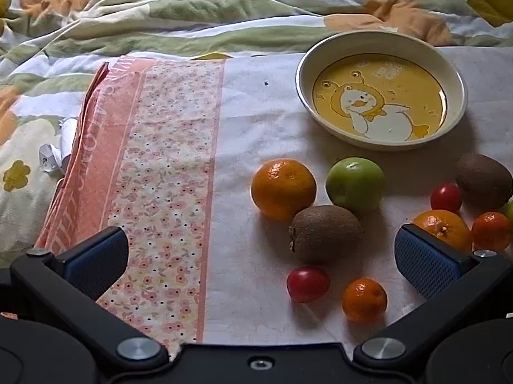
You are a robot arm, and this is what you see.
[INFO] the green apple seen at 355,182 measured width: 5 cm
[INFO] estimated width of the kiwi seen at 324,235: 6 cm
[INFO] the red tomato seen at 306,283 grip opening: 4 cm
